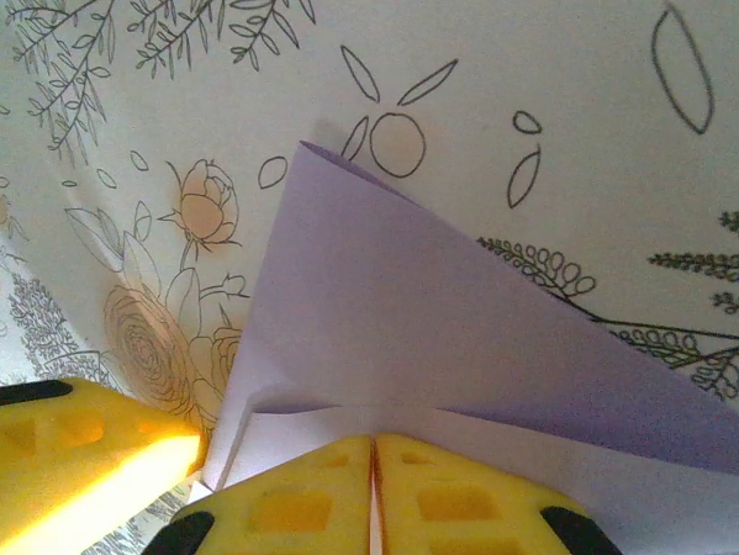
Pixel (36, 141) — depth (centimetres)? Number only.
12.7
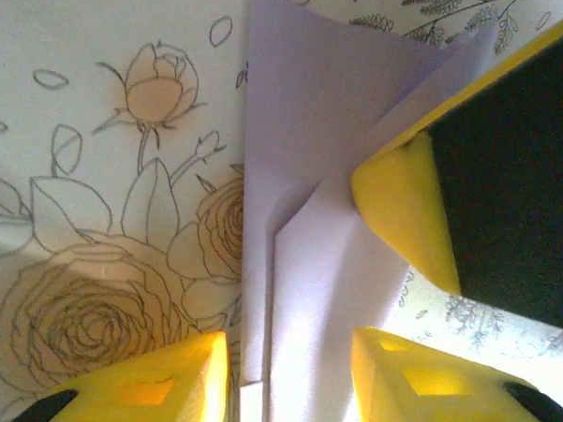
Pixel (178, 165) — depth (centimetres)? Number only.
8.7
